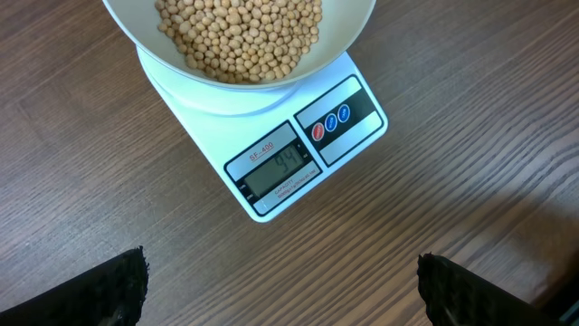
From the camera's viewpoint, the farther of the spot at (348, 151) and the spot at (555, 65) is the spot at (555, 65).
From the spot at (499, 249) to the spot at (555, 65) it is 205 mm.
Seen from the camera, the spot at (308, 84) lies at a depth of 250 mm.
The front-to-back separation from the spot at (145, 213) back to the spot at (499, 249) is 46 mm.
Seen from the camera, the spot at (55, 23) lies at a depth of 245 mm.
